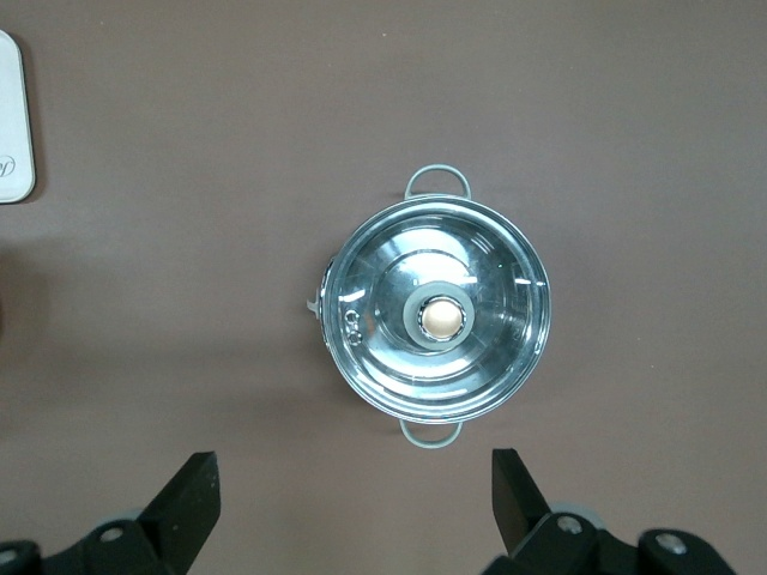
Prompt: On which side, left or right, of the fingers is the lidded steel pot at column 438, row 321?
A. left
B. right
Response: B

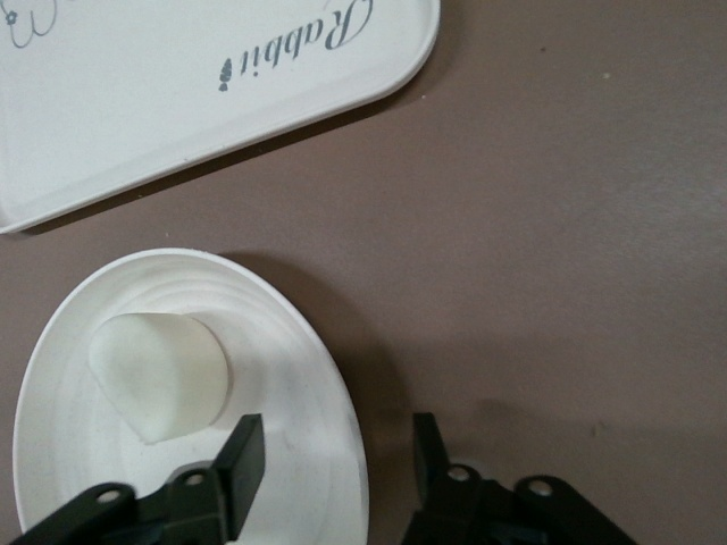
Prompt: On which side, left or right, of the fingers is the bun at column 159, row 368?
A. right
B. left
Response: B

